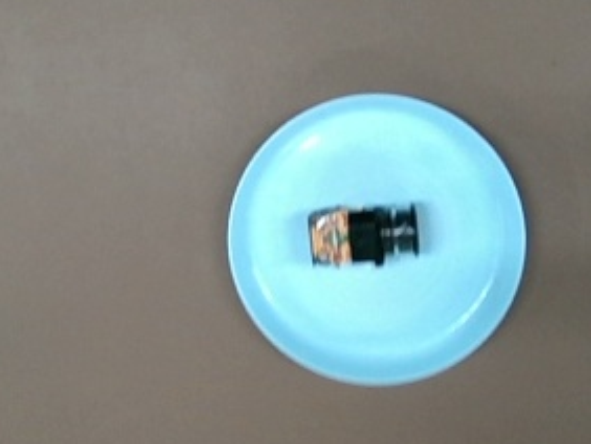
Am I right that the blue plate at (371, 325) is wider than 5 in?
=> Yes
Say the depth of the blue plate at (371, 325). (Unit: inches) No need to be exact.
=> It's about 21 in away.
